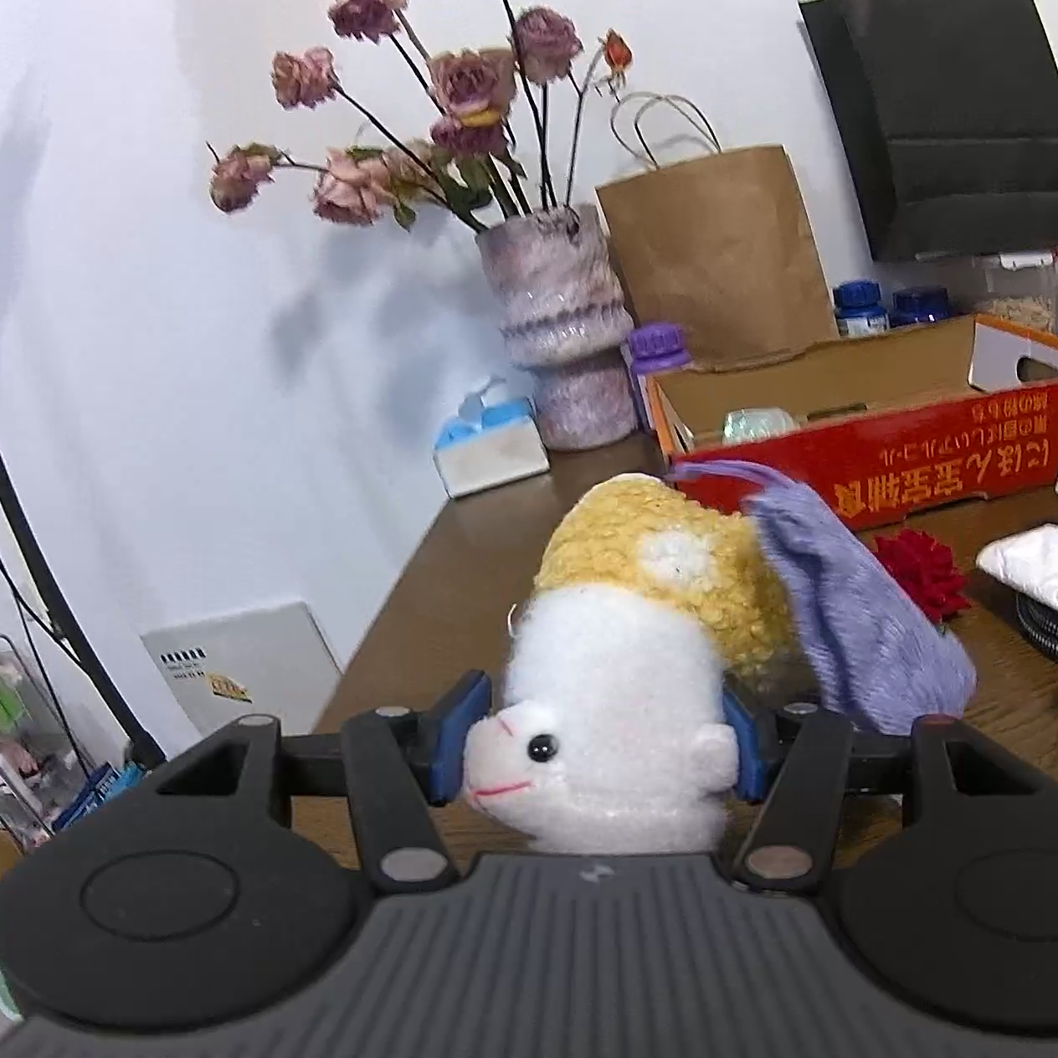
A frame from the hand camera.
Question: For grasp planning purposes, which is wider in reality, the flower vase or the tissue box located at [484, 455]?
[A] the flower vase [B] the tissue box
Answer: A

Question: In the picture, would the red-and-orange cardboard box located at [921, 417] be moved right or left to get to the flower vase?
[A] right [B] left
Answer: B

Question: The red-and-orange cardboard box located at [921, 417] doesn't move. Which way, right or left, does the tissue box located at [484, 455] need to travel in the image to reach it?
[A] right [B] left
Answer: A

